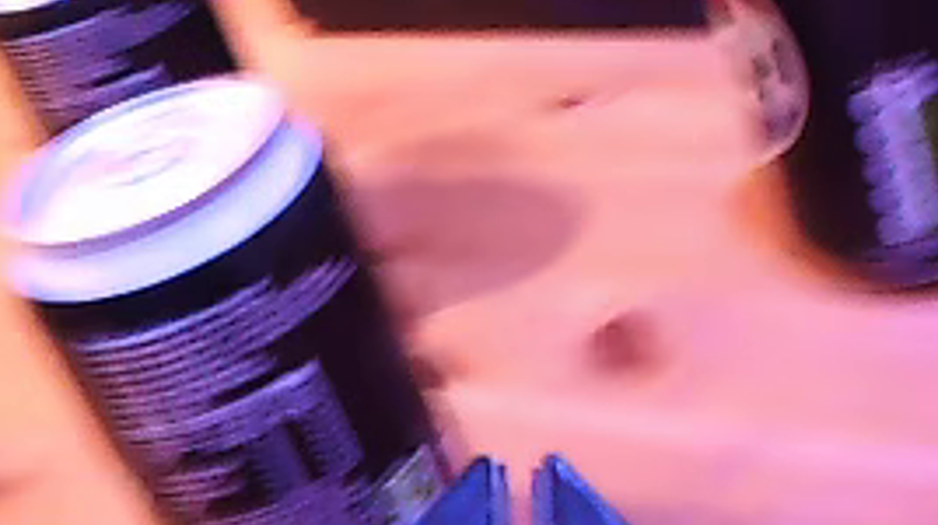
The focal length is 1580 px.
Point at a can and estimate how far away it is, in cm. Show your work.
Pixel: (194, 271)
Opposite edges: (109, 436), (369, 270)
Size in pixels = sqrt((369 - 109)**2 + (436 - 270)**2) = 308 px
Actual size ~ 5.7 cm
Depth = focal length * actual size / size in pixels = 1580 * 5.7 / 308 = 29.2 cm
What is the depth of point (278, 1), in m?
0.64
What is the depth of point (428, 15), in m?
0.59
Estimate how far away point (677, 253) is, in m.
0.42
